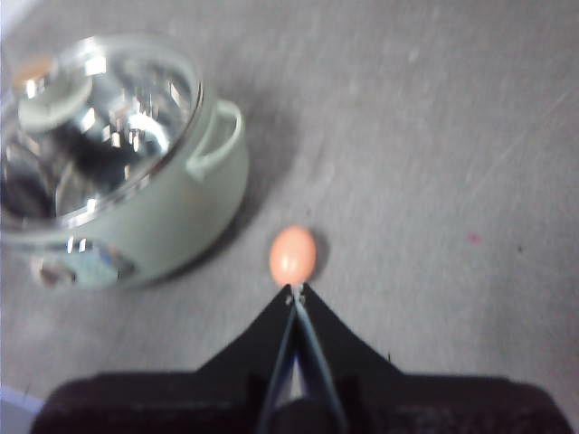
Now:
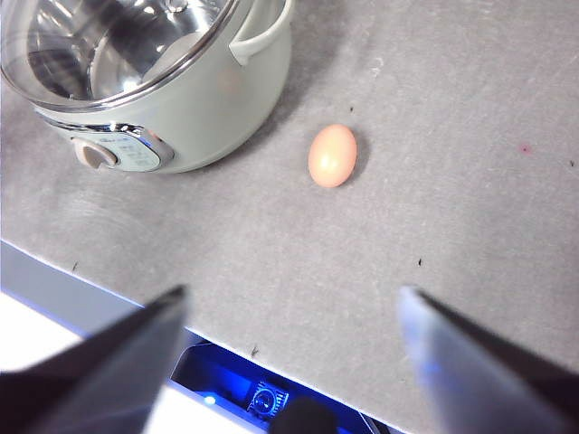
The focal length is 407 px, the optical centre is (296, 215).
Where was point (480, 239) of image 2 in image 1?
[446, 329]
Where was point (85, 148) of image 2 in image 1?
[42, 269]
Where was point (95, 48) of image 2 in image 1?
[61, 175]
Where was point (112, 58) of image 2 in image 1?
[78, 182]
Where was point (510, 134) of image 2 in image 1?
[457, 225]
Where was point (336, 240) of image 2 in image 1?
hidden
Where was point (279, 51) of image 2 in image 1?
[236, 165]
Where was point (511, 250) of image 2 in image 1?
[477, 339]
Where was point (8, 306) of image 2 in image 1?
out of view
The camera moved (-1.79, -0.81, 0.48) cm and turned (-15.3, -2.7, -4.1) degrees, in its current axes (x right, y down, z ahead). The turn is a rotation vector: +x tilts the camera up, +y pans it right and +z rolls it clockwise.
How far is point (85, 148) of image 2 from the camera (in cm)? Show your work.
Match in image 1: (42, 269)
Lens distortion: small
Corrected for the turn = (42, 269) rotated by (15.3, 2.7, 4.1) degrees = (67, 142)
Parallax in x = 67 - 85 = -18 px
Pixels from centre = 67 - 296 = -229 px
Depth = (focal length * move right - pixels from centre * move ahead) / parallax = (407 * (-1.79) - (-229) * 0.48) / (-18) = (-728.53 - (-109.92)) / (-18) = -618.61 / (-18) = 34.4 cm
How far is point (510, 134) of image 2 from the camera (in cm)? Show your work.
Match in image 1: (457, 225)
Lens distortion: small
Corrected for the turn = (457, 225) rotated by (15.3, 2.7, 4.1) degrees = (487, 126)
Parallax in x = 487 - 510 = -23 px
Pixels from centre = 487 - 296 = 191 px
Depth = (focal length * move right - pixels from centre * move ahead) / parallax = (407 * (-1.79) - 191 * 0.48) / (-23) = (-728.53 - 91.68) / (-23) = -820.21 / (-23) = 35.7 cm
